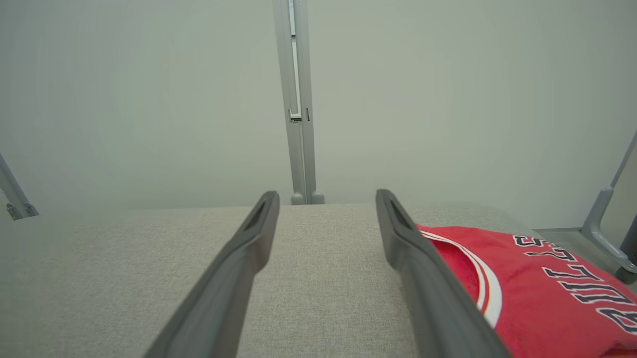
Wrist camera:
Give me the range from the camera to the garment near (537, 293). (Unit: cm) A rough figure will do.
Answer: 21cm.
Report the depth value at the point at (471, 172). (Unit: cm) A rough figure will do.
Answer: 73cm.
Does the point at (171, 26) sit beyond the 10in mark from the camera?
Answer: Yes.
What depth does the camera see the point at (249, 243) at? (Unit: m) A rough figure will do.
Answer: 0.08m.
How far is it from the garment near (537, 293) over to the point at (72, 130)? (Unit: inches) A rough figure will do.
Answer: 43in.
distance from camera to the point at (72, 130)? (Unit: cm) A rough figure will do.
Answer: 71cm.
